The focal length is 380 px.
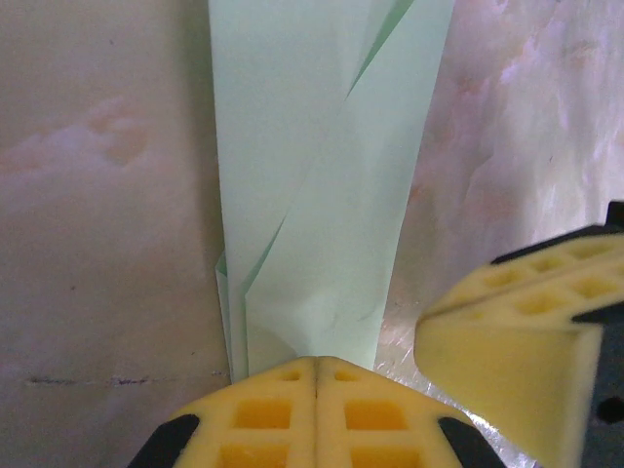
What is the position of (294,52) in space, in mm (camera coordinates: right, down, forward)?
(-4, -38, 79)

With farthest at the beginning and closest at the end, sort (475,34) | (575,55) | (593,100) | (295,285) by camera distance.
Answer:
(593,100), (575,55), (475,34), (295,285)

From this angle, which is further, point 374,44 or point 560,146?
point 560,146

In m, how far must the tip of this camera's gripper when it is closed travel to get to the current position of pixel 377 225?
0.038

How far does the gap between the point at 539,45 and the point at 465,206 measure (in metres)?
0.089

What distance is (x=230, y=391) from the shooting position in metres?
0.073

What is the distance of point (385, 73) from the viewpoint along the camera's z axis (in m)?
0.099

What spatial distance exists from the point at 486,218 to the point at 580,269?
60 millimetres

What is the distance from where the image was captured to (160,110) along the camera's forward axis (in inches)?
2.52

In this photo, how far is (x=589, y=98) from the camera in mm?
227

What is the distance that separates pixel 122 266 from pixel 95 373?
0.71 inches

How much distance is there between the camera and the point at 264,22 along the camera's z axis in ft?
0.242

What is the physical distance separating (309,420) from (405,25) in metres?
0.098

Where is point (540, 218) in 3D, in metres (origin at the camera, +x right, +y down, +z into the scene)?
(0.118, -0.008, 0.196)

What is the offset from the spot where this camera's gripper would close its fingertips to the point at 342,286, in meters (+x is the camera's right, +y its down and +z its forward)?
(0.007, -0.016, 0.004)

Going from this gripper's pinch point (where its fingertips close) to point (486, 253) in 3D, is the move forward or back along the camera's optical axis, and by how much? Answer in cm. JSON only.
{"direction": "forward", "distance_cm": 6.2}

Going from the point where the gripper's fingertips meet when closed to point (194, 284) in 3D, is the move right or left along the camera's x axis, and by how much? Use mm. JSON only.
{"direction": "left", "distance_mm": 23}

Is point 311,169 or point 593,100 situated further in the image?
point 593,100

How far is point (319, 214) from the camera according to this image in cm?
9.0

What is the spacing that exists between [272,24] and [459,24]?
77 mm

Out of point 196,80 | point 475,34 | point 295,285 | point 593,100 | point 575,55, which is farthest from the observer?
point 593,100

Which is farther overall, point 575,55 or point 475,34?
point 575,55

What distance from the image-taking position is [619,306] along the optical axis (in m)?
0.076

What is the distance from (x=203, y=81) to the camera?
0.068 m

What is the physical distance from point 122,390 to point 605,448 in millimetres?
94

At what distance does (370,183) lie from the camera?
0.331 feet

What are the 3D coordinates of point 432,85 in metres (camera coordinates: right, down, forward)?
(0.036, -0.045, 0.115)
